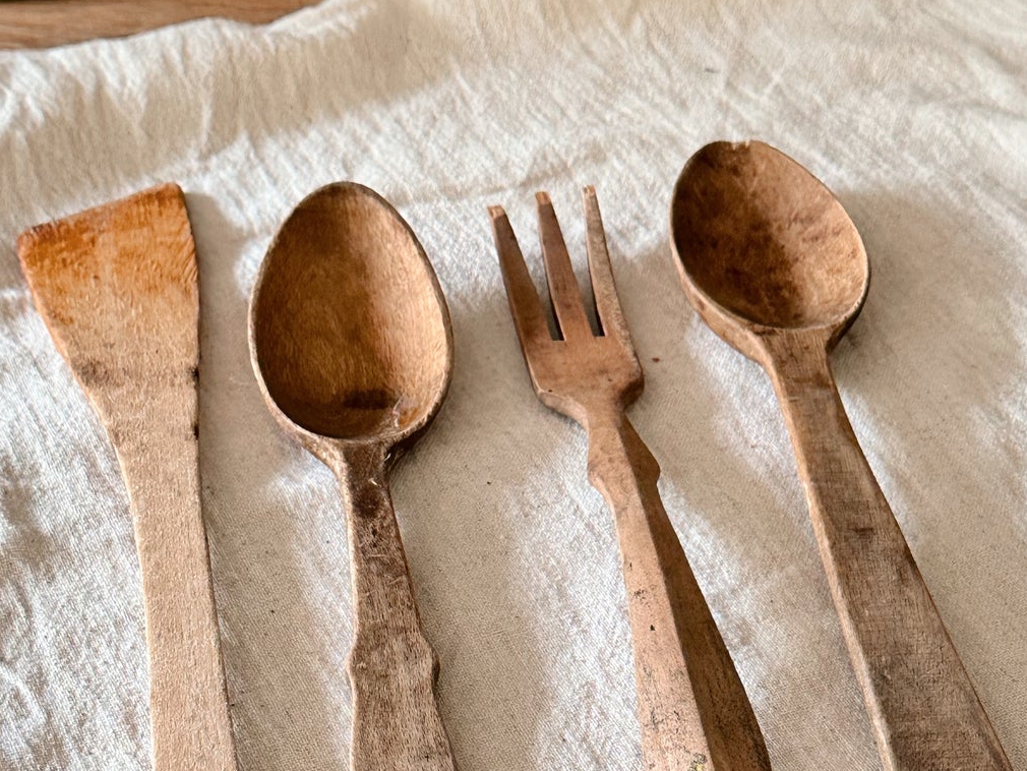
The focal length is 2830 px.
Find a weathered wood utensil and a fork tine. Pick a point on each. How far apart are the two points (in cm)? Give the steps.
Weathered wood utensil: at (191, 726), depth ≈ 62.0 cm
Fork tine: at (602, 272), depth ≈ 74.1 cm
Difference in the image plane ≈ 14.8 cm
Depth difference = 74.1 − 62.0 = 12.1 cm
Straight-line distance = √(difference in the image plane² + depth difference²) = √(14.8² + 12.1²) = 19.1 cm
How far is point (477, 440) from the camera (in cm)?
70.3
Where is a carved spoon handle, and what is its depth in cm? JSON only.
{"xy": [902, 652], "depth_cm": 63.3}
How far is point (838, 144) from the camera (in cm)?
80.4
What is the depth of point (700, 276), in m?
0.75
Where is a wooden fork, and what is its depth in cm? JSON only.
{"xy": [661, 575], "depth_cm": 64.8}
